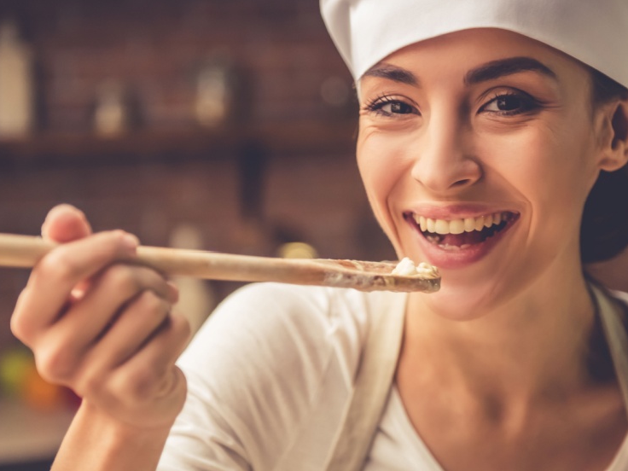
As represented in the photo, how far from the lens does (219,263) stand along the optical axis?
88cm

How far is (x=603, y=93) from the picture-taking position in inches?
51.7

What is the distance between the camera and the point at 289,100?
357 centimetres

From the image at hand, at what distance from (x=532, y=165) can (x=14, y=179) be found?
7.92 feet

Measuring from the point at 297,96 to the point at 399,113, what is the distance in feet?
7.70

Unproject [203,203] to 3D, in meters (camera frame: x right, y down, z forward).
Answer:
(-0.38, -0.11, 3.50)

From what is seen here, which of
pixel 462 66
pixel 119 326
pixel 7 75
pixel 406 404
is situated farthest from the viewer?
pixel 7 75

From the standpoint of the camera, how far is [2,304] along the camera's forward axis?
10.9ft

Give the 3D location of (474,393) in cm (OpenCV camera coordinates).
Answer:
(23, 22, 144)

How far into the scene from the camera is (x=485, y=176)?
1.22 meters

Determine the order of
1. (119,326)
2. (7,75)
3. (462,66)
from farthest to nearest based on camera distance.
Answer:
1. (7,75)
2. (462,66)
3. (119,326)

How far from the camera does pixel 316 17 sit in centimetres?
357

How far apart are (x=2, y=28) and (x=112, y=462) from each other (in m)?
2.43

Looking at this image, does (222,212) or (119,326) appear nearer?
(119,326)

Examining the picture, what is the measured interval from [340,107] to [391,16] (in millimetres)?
2309

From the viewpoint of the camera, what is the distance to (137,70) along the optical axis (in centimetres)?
336

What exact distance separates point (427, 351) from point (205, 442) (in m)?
0.35

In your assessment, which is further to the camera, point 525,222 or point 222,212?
point 222,212

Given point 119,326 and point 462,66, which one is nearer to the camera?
point 119,326

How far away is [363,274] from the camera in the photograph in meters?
1.05

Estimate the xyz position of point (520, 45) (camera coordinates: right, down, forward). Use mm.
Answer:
(246, -226, 1212)

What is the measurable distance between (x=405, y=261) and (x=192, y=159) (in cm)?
237

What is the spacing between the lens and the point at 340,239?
143 inches
